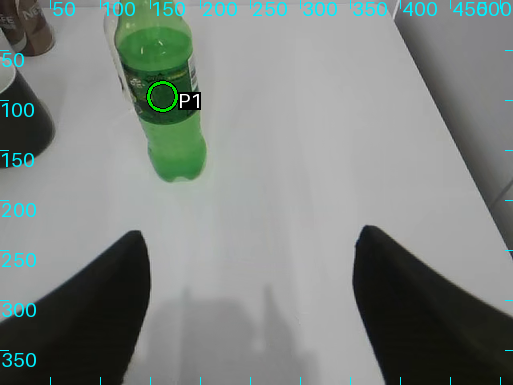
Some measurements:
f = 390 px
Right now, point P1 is 0.214 metres from the gripper tips.
